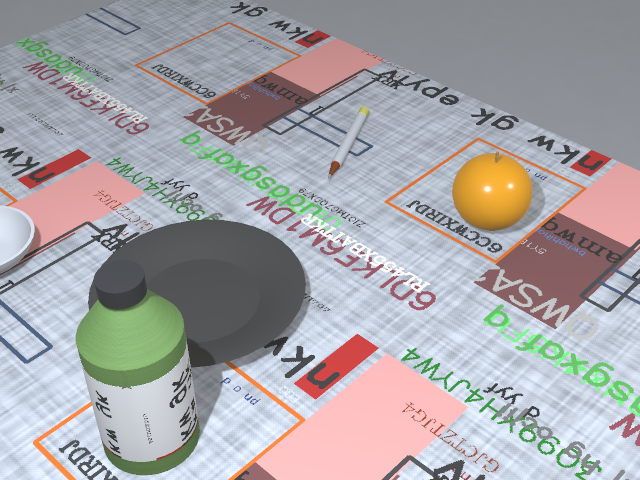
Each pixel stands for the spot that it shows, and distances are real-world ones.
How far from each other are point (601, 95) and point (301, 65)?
1.826 m

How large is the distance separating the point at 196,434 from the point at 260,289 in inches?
6.13

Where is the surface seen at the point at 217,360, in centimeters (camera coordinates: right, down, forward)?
(-7.6, 8.9, 67.9)

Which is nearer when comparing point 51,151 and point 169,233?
point 169,233

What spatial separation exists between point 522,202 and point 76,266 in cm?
38.5

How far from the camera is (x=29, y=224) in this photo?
2.604ft

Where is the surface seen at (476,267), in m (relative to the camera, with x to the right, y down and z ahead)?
(0.133, 0.023, 0.780)

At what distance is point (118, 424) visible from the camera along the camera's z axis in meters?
0.590

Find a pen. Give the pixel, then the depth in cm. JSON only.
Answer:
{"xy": [348, 140], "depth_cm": 91.3}

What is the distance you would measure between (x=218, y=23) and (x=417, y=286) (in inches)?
20.49

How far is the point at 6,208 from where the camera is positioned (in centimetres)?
81.0

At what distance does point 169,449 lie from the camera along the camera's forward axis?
0.613 meters

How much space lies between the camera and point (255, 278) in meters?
0.766

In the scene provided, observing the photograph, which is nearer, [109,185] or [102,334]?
[102,334]

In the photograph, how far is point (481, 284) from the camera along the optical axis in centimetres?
76.4

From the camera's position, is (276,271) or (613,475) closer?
(613,475)

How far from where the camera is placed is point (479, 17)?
3045 mm

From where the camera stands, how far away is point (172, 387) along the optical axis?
0.583 meters

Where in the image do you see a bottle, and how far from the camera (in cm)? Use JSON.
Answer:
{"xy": [138, 373], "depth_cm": 55.9}
